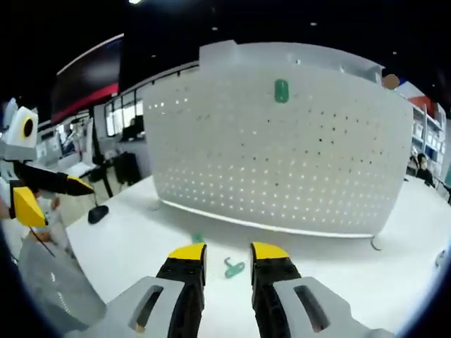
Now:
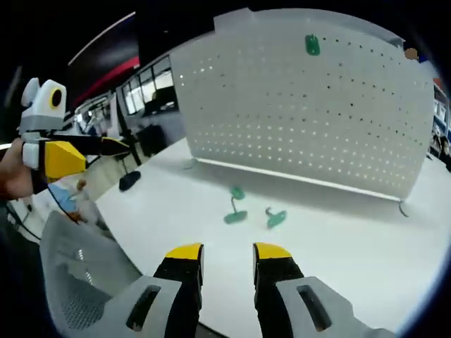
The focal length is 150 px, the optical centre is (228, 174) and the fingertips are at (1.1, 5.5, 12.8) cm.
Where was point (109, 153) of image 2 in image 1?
[74, 193]
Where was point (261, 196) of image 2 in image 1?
[221, 246]
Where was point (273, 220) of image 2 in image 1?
[231, 271]
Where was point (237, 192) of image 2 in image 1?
[197, 240]
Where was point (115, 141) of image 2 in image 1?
[79, 182]
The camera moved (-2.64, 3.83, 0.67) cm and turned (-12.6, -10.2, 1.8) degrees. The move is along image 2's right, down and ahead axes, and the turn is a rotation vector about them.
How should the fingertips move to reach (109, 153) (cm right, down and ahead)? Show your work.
In image 1: (74, 193)
Lens distortion: too large to triangulate
Estimated depth: about 15.9 cm
Right of the camera: about -16.6 cm
Down from the camera: about -3.0 cm
From the fingertips = (right, down, depth) - fingertips = (-16.6, -3.0, 15.9) - (1.1, 5.5, 12.8) = (-17.7, -8.5, 3.1) cm
Between the fingers? no
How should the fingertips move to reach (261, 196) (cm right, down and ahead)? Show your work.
In image 1: (221, 246)
Lens distortion: too large to triangulate
Estimated depth: about 32.4 cm
Right of the camera: about 7.4 cm
Down from the camera: about 5.0 cm
From the fingertips = (right, down, depth) - fingertips = (7.4, 5.0, 32.4) - (1.1, 5.5, 12.8) = (6.3, -0.5, 19.6) cm
Between the fingers? no
